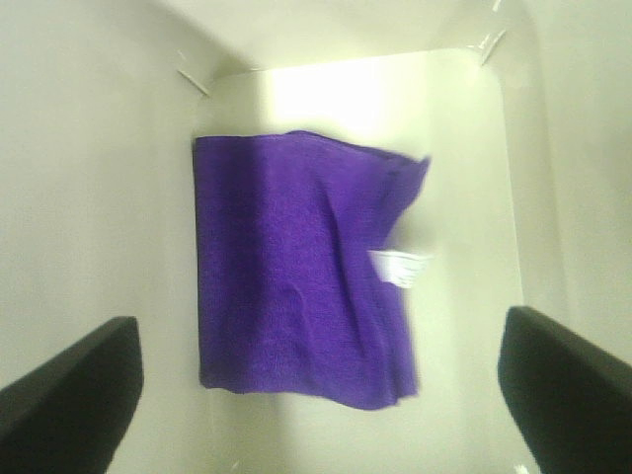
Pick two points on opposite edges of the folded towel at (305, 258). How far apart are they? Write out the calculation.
Physical size: about 18.3 cm
Edges: (298, 393), (312, 132)
Size in the image = sqrt((312 - 298)^2 + (393 - 132)^2) = 261 px
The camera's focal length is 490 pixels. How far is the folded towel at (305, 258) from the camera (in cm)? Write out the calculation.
Depth = focal length * physical size / size in the image = 490 * 18.3 / 261 = 34.4 cm
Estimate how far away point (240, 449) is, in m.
0.35
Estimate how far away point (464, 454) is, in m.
0.33
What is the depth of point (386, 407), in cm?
33.7
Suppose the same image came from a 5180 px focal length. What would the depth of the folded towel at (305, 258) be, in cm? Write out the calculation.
Depth = focal length * physical size / size in the image = 5180 * 18.3 / 261 = 363.2 cm
